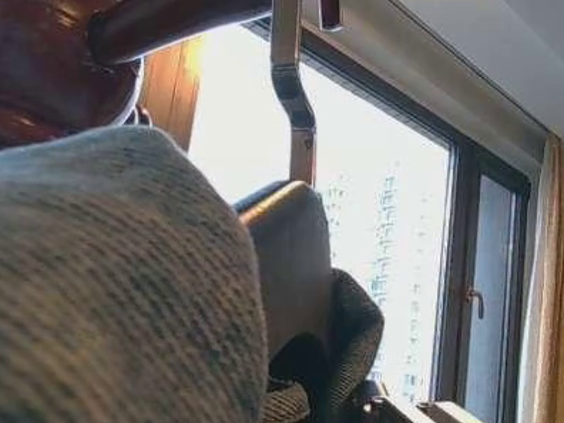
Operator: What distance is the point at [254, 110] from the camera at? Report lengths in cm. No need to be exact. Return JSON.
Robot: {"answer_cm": 180}
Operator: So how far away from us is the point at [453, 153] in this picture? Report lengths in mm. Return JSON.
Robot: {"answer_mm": 2478}
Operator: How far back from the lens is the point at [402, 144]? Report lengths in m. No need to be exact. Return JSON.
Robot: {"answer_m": 2.29}
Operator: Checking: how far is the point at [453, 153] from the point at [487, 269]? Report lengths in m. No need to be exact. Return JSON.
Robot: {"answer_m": 0.58}
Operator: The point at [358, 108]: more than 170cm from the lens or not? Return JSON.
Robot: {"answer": true}
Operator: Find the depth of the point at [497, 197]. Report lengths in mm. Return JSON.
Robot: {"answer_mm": 2717}
